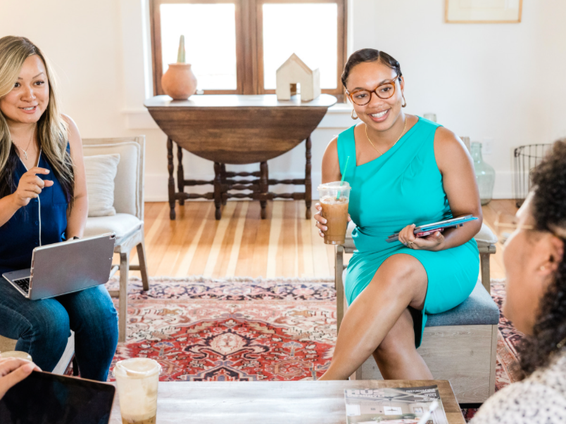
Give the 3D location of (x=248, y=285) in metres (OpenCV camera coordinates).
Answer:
(-0.16, 0.34, 3.16)

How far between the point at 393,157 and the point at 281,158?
8.60 ft

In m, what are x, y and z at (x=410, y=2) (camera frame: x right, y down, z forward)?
(0.83, -1.36, 4.34)

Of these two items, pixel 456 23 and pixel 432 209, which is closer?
pixel 432 209

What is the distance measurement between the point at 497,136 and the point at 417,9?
3.31 feet

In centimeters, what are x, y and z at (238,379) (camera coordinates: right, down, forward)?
(-15, 57, 230)

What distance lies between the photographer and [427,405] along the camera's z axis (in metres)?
1.34

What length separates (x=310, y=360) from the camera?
243cm

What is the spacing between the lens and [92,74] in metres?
4.52

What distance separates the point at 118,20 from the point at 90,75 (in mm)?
413

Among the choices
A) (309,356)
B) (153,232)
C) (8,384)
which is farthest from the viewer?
(153,232)

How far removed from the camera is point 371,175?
83.0 inches

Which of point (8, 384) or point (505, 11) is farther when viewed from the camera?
point (505, 11)

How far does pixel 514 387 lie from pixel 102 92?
418 centimetres

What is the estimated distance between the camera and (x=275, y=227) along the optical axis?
4125 millimetres

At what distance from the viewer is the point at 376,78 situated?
2.00 metres

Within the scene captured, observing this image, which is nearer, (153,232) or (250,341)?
(250,341)

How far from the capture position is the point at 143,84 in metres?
4.47

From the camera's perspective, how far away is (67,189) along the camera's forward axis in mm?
2125

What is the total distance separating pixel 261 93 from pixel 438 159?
9.22 feet

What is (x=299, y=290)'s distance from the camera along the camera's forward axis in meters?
3.10

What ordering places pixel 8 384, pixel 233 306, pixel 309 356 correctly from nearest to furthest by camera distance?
pixel 8 384, pixel 309 356, pixel 233 306

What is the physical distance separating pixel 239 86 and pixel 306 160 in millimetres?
801
